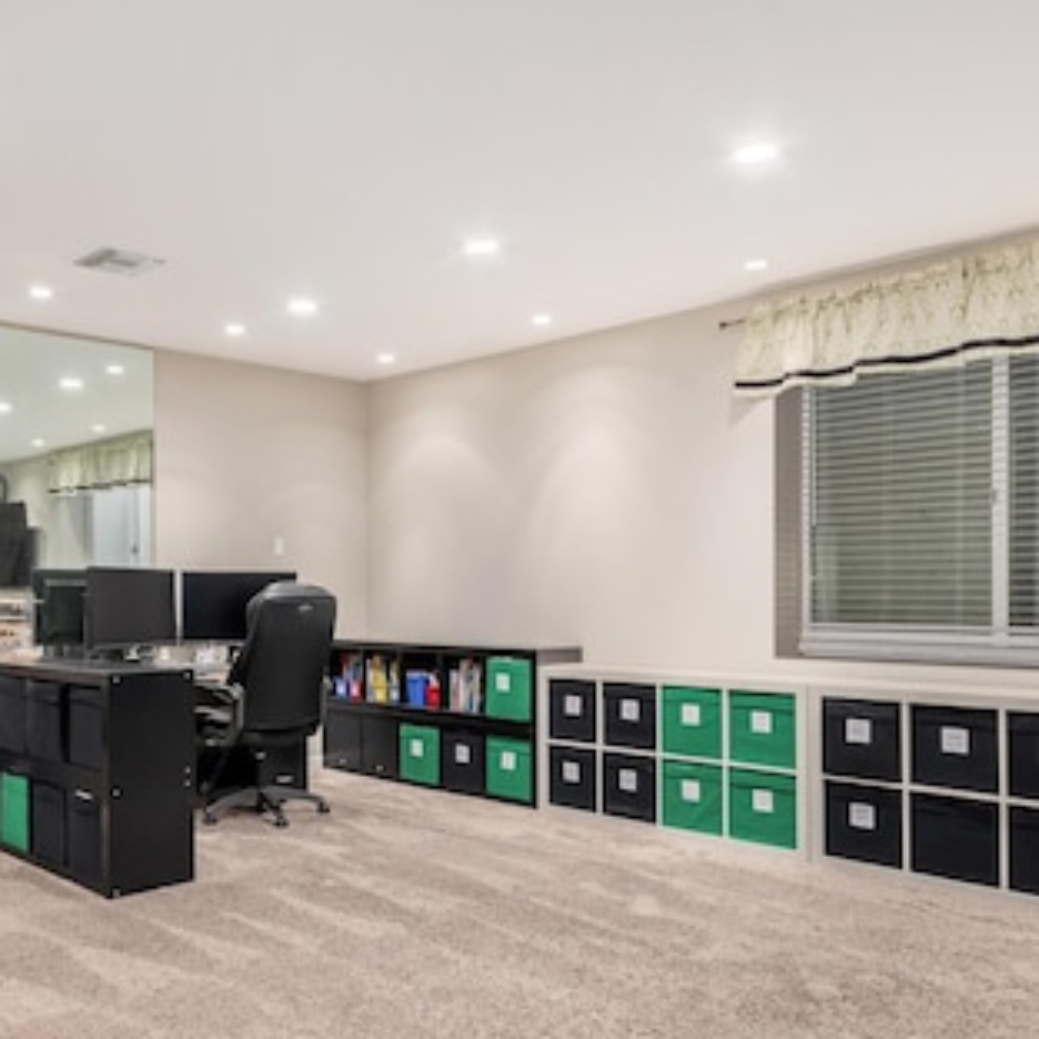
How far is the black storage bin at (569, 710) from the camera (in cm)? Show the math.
Edge pixels: (572, 678), (572, 741)
Physical size ≈ 32.9 cm
Apparent size = 741 - 678 = 63 px
Focal length ≈ 1060 px
Depth = focal length × physical size / apparent size = 1060 × 32.9 / 63 = 553.6 cm
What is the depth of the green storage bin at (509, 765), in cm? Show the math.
Edge pixels: (509, 736), (509, 801)
Physical size ≈ 35.7 cm
Apparent size = 801 - 736 = 65 px
Depth = focal length × physical size / apparent size = 1060 × 35.7 / 65 = 582.2 cm
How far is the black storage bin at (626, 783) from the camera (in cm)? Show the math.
Edge pixels: (629, 754), (629, 819)
Physical size ≈ 32.4 cm
Apparent size = 819 - 754 = 65 px
Depth = focal length × physical size / apparent size = 1060 × 32.4 / 65 = 528.4 cm
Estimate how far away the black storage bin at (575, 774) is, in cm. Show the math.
Edge pixels: (572, 746), (572, 809)
Physical size ≈ 32.8 cm
Apparent size = 809 - 746 = 63 px
Depth = focal length × physical size / apparent size = 1060 × 32.8 / 63 = 551.9 cm
